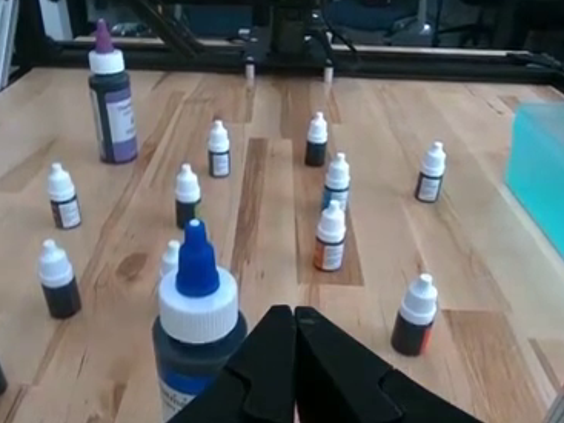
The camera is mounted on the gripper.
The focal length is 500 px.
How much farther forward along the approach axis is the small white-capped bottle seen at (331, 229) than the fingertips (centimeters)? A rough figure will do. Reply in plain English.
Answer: Looking down the gripper's axis, the fingertips are behind the small white-capped bottle seen at (331, 229) by 20 cm.
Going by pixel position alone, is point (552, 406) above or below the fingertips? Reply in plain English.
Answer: In the 2D image, point (552, 406) is below the fingertips.
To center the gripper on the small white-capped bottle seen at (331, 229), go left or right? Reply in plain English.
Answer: The small white-capped bottle seen at (331, 229) lies to the gripper's right.
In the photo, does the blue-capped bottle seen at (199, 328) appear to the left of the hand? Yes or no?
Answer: Yes.
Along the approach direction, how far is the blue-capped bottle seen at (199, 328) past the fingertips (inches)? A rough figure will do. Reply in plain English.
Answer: The axial distance from the jaws to the blue-capped bottle seen at (199, 328) is 2 in.
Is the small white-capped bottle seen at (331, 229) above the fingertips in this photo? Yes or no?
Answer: Yes.
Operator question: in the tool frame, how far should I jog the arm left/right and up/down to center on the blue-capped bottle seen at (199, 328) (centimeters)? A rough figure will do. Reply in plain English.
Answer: The alignment correction needed for the blue-capped bottle seen at (199, 328) in the end effector's frame is 3 cm left and 3 cm down.
